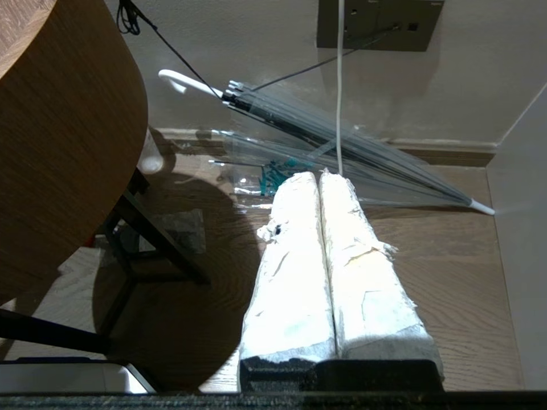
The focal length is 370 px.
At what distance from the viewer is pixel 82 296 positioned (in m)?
0.755

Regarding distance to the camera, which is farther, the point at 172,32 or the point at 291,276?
the point at 172,32

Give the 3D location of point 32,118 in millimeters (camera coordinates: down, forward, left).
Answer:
(-56, 241, 155)

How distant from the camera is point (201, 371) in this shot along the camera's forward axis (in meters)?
0.671

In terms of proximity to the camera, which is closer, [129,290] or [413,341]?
[413,341]

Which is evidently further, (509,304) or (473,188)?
(473,188)

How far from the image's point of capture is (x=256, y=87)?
665 mm

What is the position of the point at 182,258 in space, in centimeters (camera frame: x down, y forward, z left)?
(8.6, 59.0, 14.4)

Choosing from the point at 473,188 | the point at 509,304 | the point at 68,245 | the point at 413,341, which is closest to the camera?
the point at 413,341

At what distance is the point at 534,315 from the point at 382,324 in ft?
2.339

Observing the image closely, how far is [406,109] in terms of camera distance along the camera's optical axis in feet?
2.314

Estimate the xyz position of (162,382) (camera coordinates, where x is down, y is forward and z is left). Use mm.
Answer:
(323, 670, 200)

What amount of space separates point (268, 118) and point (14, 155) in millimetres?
464

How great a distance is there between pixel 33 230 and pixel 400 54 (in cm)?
56.0

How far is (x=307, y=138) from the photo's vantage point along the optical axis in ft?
2.201

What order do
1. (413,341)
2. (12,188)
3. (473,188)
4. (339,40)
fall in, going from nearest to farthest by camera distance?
(413,341) < (12,188) < (339,40) < (473,188)

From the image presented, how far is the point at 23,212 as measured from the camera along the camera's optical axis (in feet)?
0.874

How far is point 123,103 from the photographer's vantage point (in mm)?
335

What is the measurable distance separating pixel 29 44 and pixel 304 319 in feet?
0.814

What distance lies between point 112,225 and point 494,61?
2.563 feet

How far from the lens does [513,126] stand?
0.712m

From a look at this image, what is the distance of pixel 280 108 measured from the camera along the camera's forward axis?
65.4 cm

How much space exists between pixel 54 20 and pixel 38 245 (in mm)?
166
